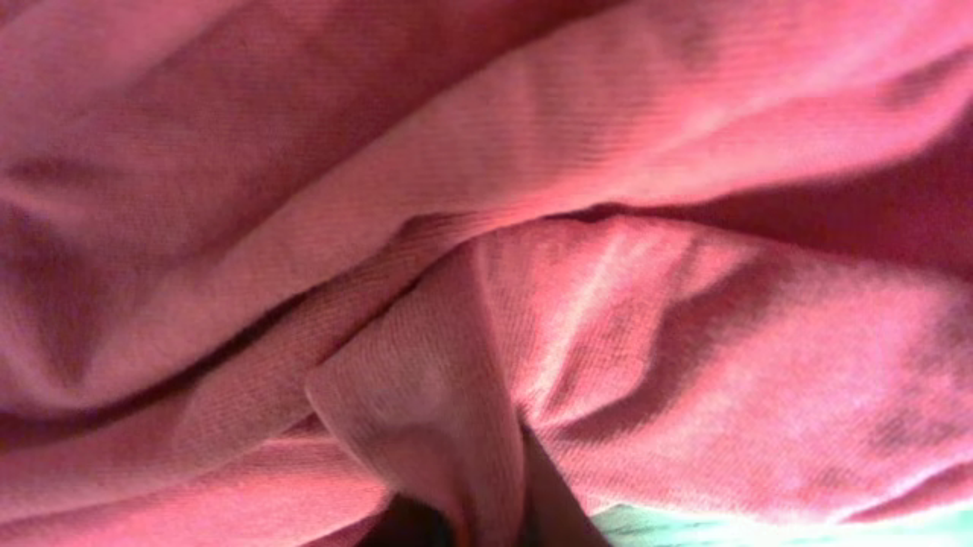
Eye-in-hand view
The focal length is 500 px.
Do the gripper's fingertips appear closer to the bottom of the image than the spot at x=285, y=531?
No.
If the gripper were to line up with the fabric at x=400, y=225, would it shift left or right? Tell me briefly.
Left, as far as I can tell.
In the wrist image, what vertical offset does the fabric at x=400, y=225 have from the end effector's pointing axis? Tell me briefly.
Nudge it 44 millimeters up.
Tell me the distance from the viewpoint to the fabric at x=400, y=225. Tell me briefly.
81 millimeters.
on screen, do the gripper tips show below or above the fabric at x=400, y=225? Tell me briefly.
The gripper tips appear below the fabric at x=400, y=225 in the picture.
